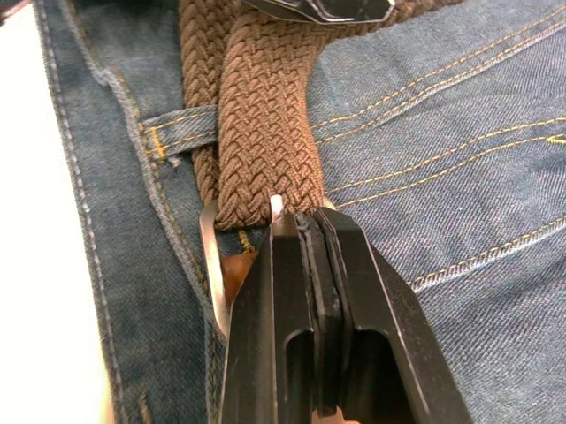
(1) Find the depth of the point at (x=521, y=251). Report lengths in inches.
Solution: 5 inches
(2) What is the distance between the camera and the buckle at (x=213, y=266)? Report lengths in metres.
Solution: 0.10 metres
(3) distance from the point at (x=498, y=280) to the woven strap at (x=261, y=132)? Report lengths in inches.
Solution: 4 inches
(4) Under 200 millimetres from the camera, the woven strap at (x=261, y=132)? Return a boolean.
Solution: true
